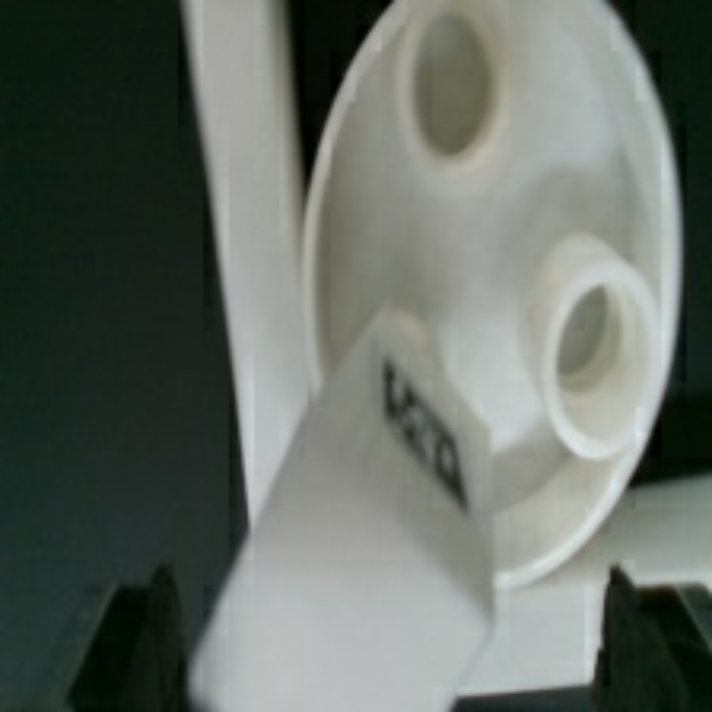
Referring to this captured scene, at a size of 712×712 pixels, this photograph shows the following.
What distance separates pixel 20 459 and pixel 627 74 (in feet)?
0.668

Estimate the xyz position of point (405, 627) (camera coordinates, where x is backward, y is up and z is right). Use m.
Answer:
(-0.089, -0.028, 0.008)

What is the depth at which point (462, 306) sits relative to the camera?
0.160 m

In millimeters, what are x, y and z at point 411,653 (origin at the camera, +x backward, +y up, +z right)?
(-90, -30, 9)

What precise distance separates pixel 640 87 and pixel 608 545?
79 mm

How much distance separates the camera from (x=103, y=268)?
0.542 ft

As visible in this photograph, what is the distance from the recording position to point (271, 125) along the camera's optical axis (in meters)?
0.130

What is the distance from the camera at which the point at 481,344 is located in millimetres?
162

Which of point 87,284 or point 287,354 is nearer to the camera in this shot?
point 287,354

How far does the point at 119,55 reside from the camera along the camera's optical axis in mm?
153

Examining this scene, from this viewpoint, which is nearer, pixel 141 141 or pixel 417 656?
pixel 417 656

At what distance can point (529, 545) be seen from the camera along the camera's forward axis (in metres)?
0.154

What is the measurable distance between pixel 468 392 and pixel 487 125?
48mm

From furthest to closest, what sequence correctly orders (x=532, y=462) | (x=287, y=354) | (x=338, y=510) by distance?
(x=532, y=462), (x=287, y=354), (x=338, y=510)

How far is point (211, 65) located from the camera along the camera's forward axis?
0.127 metres

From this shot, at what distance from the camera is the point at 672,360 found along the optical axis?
169 millimetres

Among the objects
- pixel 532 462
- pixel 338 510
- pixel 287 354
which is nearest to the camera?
pixel 338 510

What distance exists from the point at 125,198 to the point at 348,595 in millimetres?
115

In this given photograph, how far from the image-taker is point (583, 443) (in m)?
0.145

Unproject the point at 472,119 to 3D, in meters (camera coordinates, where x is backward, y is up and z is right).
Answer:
(-0.151, 0.039, 0.033)

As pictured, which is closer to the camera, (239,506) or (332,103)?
(332,103)

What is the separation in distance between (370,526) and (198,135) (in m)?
0.104
